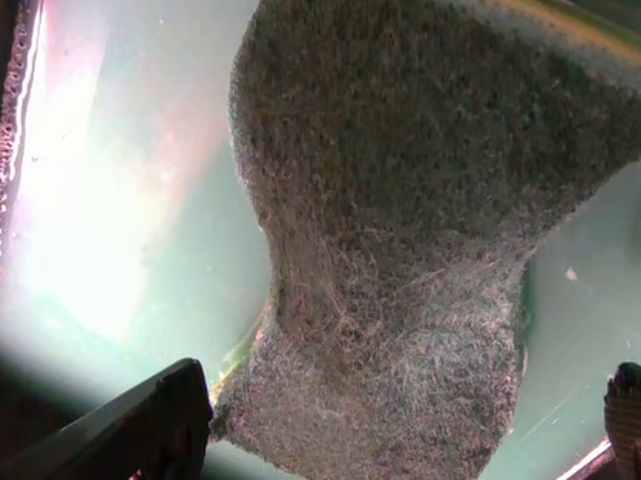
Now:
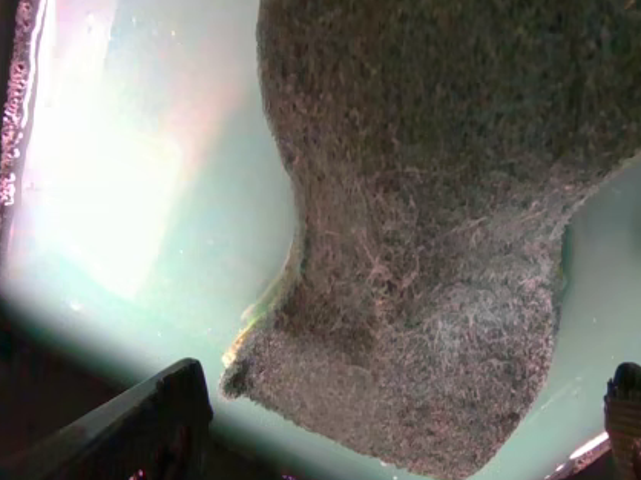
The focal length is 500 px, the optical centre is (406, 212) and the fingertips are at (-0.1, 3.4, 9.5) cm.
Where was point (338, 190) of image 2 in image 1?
[306, 246]
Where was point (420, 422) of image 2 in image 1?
[395, 461]
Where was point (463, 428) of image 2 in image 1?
[437, 465]
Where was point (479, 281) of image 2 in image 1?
[442, 325]
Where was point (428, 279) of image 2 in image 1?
[393, 327]
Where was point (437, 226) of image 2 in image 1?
[397, 279]
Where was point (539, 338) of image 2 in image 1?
[503, 375]
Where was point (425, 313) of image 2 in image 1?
[392, 358]
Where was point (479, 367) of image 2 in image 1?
[447, 406]
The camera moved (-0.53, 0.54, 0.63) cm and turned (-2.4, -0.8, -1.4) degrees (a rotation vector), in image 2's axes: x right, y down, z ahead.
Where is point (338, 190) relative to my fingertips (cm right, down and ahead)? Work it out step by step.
Same point in image 1: (306, 246)
Lens distortion: small
Corrected for the turn = (306, 246) rotated by (2.4, 0.8, 1.4) degrees = (313, 223)
Parallax in y = 223 - 190 = 33 px
Pixels from centre = 223 - 212 = 11 px
Depth = (focal length × move down - pixels from centre × move ahead) / parallax = (500 × 0.54 - 11 × 0.63) / 33 = (270 - 6.93) / 33 = 263.07 / 33 = 8.0 cm
Right of the camera = (x - centre x) × depth / focal length = (338 - 406) × 8.0 / 500 = -1.1 cm
Down from the camera = (y - centre y) × depth / focal length = (190 - 212) × 8.0 / 500 = -0.4 cm
Offset = (right, down, depth) - fingertips = (-1.1, -0.4, 8.0) - (-0.1, 3.4, 9.5) = (-1.0, -3.8, -1.5) cm
Between the fingers? no
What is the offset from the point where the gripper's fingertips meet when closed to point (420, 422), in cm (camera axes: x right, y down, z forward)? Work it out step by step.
Same point in image 1: (395, 461)
Lens distortion: small
Corrected for the turn = (395, 461) rotated by (2.4, 0.8, 1.4) degrees = (396, 435)
Parallax in x = 396 - 420 = -24 px
Pixels from centre = 396 - 406 = -10 px
Depth = (focal length × move right - pixels from centre × move ahead) / parallax = (500 × (-0.53) - (-10) × 0.63) / (-24) = (-265 - (-6.3)) / (-24) = -258.7 / (-24) = 10.8 cm
Right of the camera = (x - centre x) × depth / focal length = (420 - 406) × 10.8 / 500 = 0.3 cm
Down from the camera = (y - centre y) × depth / focal length = (422 - 212) × 10.8 / 500 = 4.5 cm
Offset = (right, down, depth) - fingertips = (0.3, 4.5, 10.8) - (-0.1, 3.4, 9.5) = (0.4, 1.1, 1.3) cm
Between the fingers? maybe
